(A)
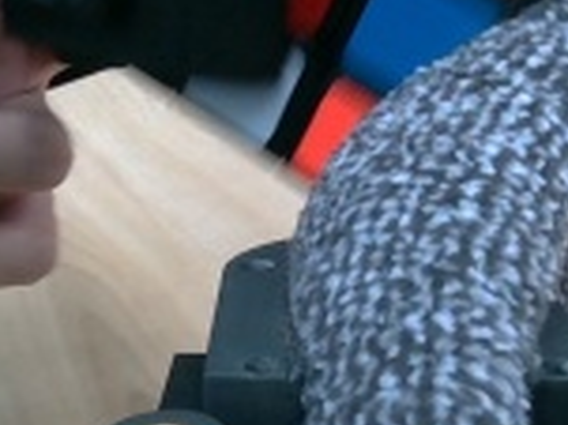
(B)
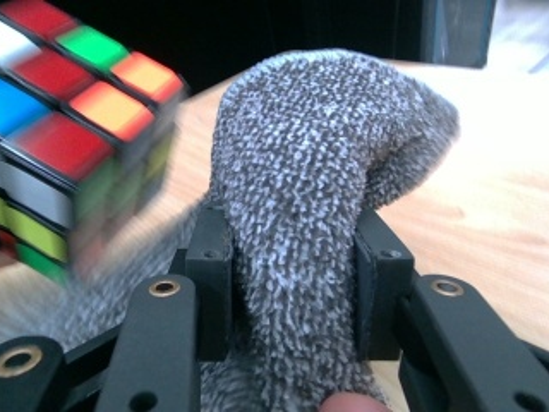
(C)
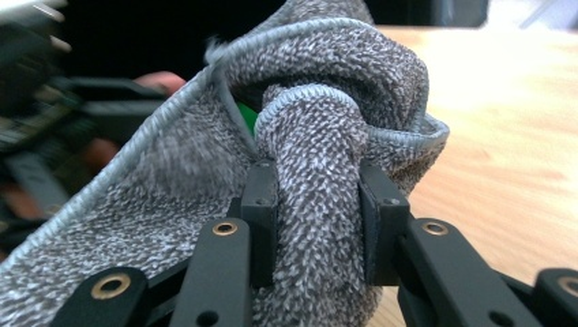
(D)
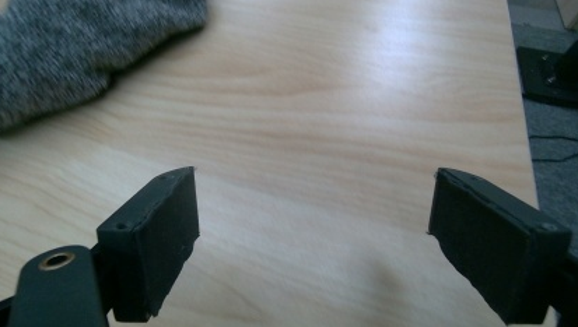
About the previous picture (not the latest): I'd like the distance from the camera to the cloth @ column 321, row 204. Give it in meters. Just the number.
0.080
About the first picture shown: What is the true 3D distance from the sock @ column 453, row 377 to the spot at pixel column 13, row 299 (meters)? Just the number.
0.272
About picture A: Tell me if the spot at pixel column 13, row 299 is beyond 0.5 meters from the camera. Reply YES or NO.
NO.
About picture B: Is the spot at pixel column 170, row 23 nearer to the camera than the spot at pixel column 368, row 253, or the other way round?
spot at pixel column 368, row 253
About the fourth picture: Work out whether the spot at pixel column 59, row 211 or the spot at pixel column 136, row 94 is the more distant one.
spot at pixel column 136, row 94
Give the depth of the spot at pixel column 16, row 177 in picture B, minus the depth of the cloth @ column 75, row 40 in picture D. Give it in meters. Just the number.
-0.063
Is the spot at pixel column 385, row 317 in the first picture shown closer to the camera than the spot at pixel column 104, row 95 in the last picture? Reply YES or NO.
YES.
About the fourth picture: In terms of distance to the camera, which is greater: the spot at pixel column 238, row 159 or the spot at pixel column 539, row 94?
spot at pixel column 539, row 94
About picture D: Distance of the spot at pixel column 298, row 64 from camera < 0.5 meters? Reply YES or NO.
YES.
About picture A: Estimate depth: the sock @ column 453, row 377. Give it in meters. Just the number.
0.069
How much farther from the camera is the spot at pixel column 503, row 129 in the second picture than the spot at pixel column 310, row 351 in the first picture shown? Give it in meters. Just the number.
0.266
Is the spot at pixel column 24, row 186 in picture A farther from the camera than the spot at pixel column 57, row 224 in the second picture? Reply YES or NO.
YES.
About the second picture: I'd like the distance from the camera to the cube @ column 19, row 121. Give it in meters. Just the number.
0.086
